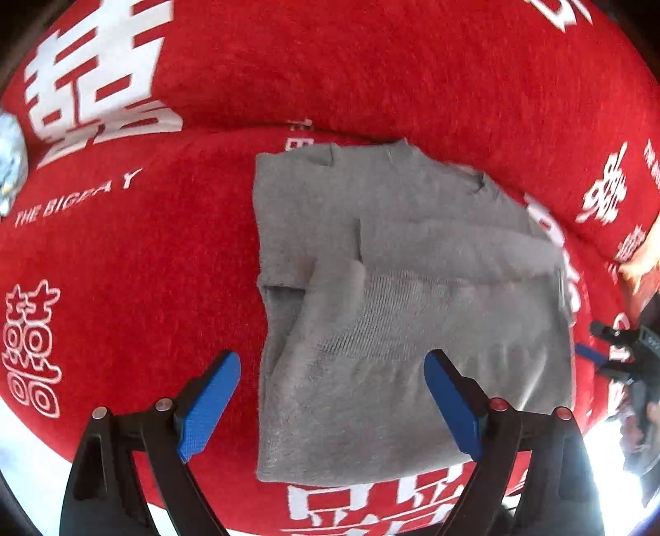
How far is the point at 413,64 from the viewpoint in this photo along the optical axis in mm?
201

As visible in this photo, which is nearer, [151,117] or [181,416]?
[181,416]

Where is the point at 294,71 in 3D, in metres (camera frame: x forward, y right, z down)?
(0.227, -0.042, -0.241)

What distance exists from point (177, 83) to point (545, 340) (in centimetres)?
61.1

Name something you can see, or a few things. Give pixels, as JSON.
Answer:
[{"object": "grey garment", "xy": [392, 309]}]

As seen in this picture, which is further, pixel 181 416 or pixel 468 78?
pixel 468 78

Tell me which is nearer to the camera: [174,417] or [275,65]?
[174,417]

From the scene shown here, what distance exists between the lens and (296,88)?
25.6 centimetres

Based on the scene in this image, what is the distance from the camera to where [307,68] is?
8.70 inches

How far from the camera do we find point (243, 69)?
217mm

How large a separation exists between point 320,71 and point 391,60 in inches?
3.25

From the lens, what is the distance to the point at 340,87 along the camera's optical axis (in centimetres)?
24.9

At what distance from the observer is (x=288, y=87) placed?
255 millimetres

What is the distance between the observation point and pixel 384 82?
0.233 meters

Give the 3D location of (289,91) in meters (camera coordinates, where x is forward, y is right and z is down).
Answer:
(0.261, -0.052, -0.236)

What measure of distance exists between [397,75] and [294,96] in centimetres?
13.3

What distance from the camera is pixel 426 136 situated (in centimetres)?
31.2

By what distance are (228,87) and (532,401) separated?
56.5 centimetres
